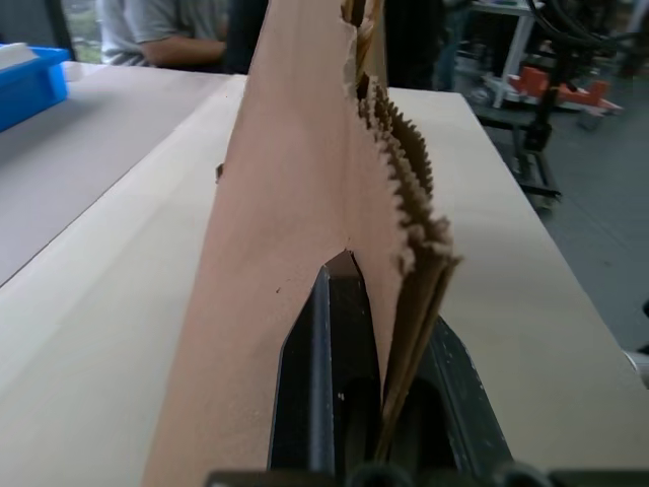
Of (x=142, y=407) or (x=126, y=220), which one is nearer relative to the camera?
(x=142, y=407)

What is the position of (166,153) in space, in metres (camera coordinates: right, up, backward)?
(-0.154, 0.093, -0.400)

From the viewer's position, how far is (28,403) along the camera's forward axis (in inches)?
7.33

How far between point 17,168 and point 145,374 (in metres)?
0.28

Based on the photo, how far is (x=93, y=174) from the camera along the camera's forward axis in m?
0.36

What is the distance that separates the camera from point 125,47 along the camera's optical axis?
3.745 ft

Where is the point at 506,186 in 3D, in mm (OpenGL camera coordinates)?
(174, 57, -372)

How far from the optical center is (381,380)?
64 mm

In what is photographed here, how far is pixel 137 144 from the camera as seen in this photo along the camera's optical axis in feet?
1.36

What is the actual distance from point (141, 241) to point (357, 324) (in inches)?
10.11

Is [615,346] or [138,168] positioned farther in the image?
[138,168]

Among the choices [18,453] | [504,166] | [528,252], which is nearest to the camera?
[18,453]

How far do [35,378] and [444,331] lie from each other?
211 millimetres

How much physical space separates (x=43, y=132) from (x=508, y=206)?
0.47 m

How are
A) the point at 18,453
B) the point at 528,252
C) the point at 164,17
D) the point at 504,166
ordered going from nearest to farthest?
the point at 18,453 → the point at 528,252 → the point at 504,166 → the point at 164,17

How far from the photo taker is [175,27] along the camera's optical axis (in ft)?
3.76

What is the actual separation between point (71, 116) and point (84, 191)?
19.1 cm

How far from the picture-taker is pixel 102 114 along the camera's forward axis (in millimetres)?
473

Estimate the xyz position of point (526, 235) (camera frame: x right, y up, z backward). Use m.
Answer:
(0.160, 0.009, -0.310)

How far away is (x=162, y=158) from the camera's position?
1.286 ft

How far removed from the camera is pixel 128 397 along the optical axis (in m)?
0.19

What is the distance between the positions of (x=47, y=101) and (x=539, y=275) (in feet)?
1.84

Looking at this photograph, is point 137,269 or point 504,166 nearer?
point 137,269
